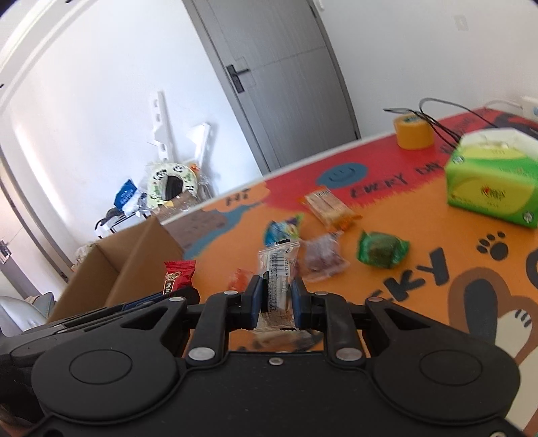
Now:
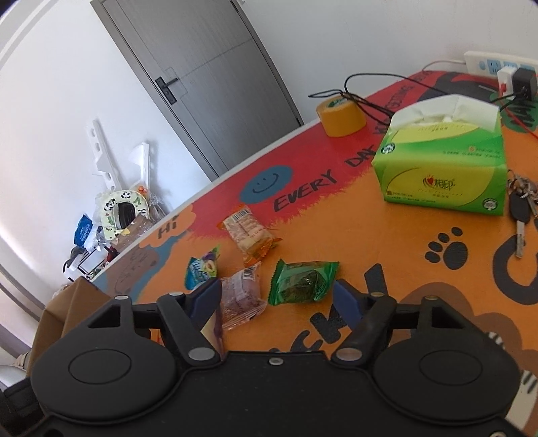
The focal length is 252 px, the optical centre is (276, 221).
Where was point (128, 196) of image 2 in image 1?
[180, 170]
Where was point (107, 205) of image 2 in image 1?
[157, 174]
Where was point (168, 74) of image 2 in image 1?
[240, 63]
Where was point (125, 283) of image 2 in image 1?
[185, 239]
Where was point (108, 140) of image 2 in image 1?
[169, 113]
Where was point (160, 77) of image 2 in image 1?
[231, 65]
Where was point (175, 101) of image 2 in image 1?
[242, 90]
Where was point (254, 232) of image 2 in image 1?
[338, 207]
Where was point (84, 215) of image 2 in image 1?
[129, 180]
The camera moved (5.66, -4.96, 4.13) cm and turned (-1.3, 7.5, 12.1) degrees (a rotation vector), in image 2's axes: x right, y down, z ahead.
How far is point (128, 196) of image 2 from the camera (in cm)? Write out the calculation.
In image 1: (180, 170)
Lens distortion: too large to triangulate
Depth by eye ≈ 145.6 cm
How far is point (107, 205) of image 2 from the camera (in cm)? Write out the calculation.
In image 1: (157, 174)
Lens distortion: too large to triangulate
Depth by eye ≈ 139.9 cm
